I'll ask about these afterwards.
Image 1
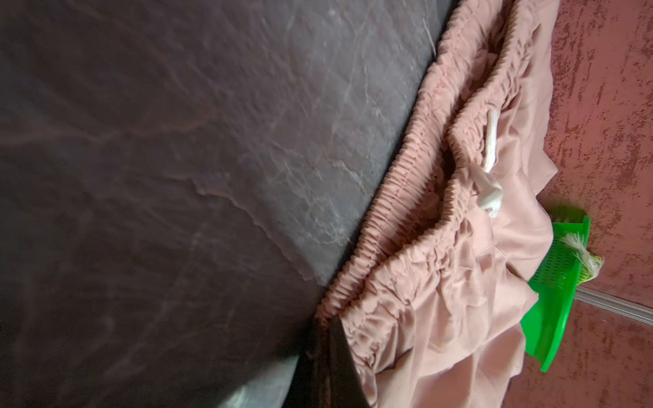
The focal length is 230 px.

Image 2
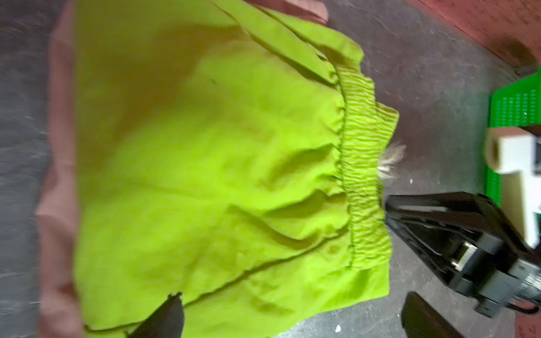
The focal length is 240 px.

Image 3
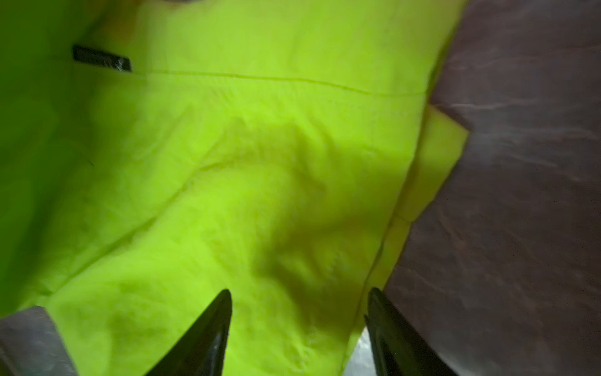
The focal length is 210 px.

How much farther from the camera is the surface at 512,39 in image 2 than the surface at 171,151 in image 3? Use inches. 14in
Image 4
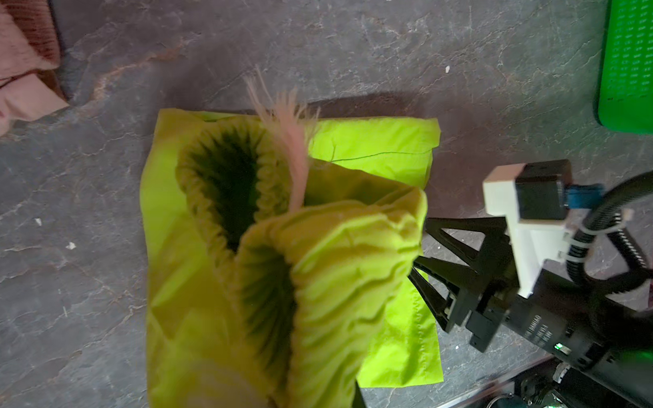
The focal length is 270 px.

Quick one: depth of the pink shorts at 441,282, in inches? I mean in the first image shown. approx. 5in
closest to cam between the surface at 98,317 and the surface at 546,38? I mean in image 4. the surface at 98,317
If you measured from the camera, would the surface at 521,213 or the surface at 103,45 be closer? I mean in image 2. the surface at 103,45
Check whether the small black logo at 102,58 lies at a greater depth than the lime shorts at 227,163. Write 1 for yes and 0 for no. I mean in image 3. 1
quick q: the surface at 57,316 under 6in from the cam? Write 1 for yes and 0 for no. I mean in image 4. 0
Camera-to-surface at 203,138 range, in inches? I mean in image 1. approx. 2in
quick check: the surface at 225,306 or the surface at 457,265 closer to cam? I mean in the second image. the surface at 225,306
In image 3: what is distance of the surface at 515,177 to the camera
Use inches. approx. 4in
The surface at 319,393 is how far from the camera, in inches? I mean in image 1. approx. 3in
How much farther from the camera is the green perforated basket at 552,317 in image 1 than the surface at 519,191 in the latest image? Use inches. 9in
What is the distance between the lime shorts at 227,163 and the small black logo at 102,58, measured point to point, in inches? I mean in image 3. approx. 5in
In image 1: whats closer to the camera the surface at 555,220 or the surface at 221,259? the surface at 221,259
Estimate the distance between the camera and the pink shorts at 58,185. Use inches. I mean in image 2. approx. 7in
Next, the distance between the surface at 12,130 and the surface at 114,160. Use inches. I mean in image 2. approx. 4in
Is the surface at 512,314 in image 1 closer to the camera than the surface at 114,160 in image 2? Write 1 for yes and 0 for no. 0
